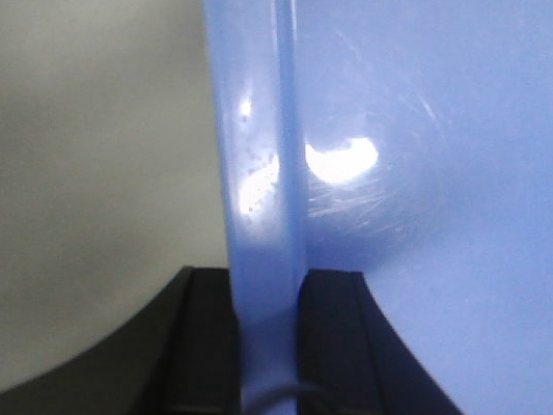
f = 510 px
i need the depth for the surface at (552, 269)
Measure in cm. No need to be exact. 16 cm
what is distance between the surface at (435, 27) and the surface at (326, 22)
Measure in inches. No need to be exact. 1 in
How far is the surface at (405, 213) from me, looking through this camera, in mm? 150 mm
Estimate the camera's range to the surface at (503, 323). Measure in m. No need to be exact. 0.16 m
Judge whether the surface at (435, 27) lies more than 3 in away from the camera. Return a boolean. true
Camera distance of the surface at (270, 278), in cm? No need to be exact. 10 cm
